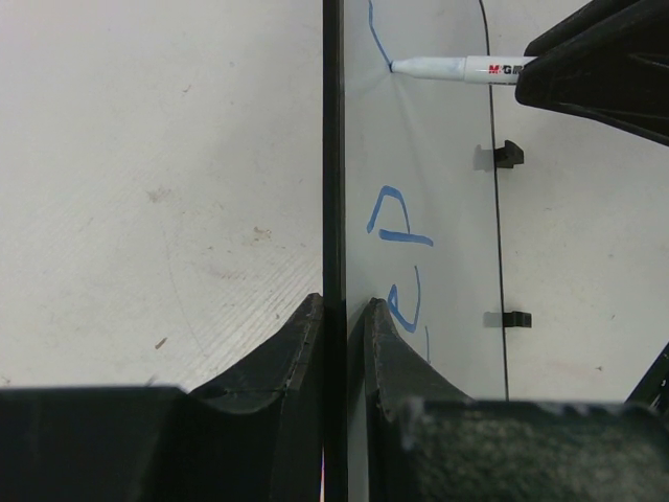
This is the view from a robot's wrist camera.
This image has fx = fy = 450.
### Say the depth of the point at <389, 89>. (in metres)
0.183 metres

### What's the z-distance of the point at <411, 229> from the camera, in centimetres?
19.4 centimetres

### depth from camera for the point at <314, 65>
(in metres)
0.434 metres

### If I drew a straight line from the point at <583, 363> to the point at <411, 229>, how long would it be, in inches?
12.1 inches

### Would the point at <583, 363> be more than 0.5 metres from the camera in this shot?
no

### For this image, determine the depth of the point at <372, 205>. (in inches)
6.3 inches

